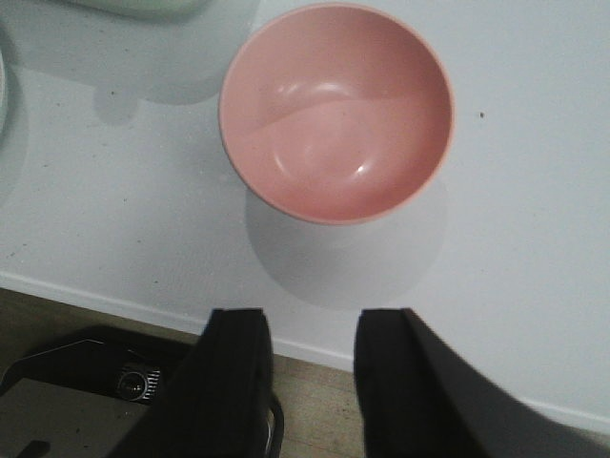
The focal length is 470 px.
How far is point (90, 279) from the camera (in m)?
0.305
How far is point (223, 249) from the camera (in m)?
0.312
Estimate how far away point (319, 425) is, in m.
1.010
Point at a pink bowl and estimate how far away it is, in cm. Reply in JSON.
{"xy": [335, 112], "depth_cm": 31.8}
